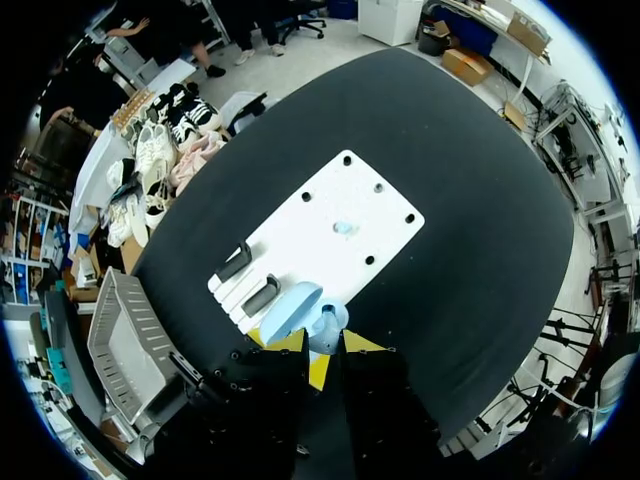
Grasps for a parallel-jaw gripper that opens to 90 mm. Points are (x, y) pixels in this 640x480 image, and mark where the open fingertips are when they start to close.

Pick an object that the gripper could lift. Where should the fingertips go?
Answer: [[256, 284], [277, 307]]

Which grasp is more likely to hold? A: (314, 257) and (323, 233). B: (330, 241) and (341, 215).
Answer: B

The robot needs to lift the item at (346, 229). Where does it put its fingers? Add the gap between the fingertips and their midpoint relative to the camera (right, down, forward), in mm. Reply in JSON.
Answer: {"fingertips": [[337, 242], [346, 219]], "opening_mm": 34, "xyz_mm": [22, -26, 270]}

